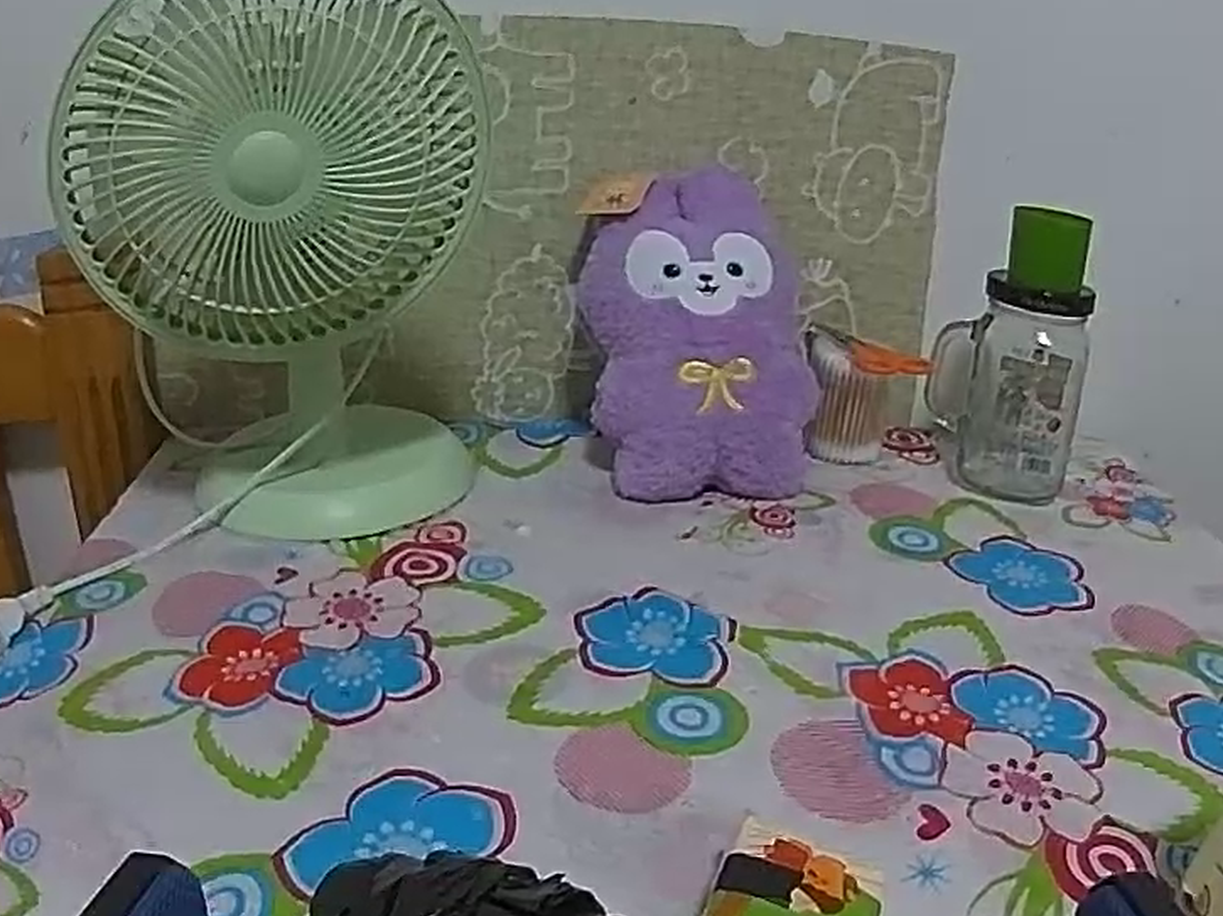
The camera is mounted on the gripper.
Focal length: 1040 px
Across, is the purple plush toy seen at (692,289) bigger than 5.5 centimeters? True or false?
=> true
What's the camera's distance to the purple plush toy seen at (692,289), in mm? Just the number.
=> 606
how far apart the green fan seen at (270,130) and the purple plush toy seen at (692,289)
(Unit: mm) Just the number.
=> 275
